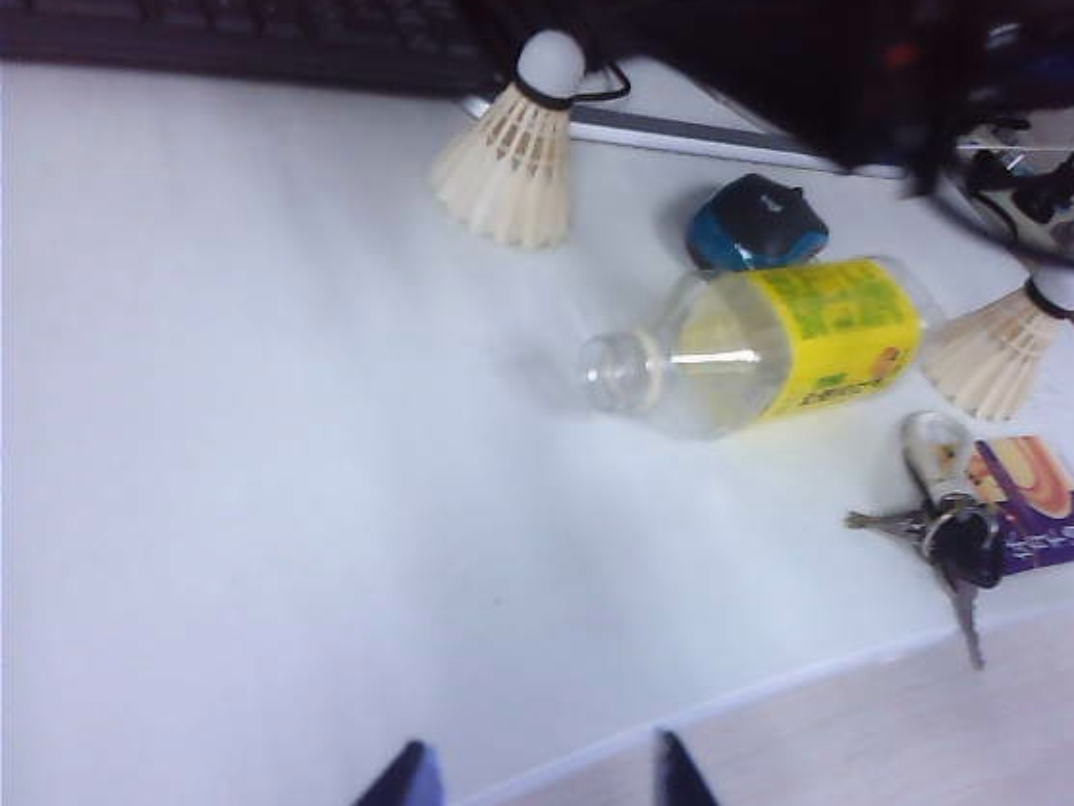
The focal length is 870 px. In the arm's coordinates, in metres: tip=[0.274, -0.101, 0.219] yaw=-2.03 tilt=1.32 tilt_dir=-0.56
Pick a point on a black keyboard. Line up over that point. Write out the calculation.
Black keyboard: pixel (315, 14)
Spot straight below the gripper: below the image
Gap right in the image ≈ -0.108 m
Gap up in the image ≈ 0.355 m
Image right, in the arm's axes = (cos(yaw), sin(yaw)) = (cos(-2.03), sin(-2.03)) = (-0.443, -0.896)
Image up, in the arm's axes = (-sin(yaw), cos(yaw)) = (0.896, -0.443)
Move = gap right * image right + gap up * image up = -0.108 * (-0.443, -0.896) + 0.355 * (0.896, -0.443) = (0.366, -0.060) m
Goal = tip + move = (0.274, -0.101) + (0.366, -0.060) = (0.640, -0.161) m
Length of the move = sqrt(0.366^2 + (-0.060)^2) = 0.371 m
Lined up to begin with (within 0.02 m)? 0.371 >= 0.02, so no
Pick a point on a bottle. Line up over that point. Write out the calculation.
Bottle: pixel (747, 346)
Spot straight below the gripper: below the image
Gap right in the image ≈ 0.090 m
Gap up in the image ≈ 0.212 m
Image right, in the arm's axes = (cos(yaw), sin(yaw)) = (cos(-2.03), sin(-2.03)) = (-0.443, -0.896)
Image up, in the arm's axes = (-sin(yaw), cos(yaw)) = (0.896, -0.443)
Move = gap right * image right + gap up * image up = 0.090 * (-0.443, -0.896) + 0.212 * (0.896, -0.443) = (0.150, -0.175) m
Goal = tip + move = (0.274, -0.101) + (0.150, -0.175) = (0.424, -0.276) m
Length of the move = sqrt(0.150^2 + (-0.175)^2) = 0.230 m
Lined up to begin with (within 0.02 m)? 0.230 >= 0.02, so no
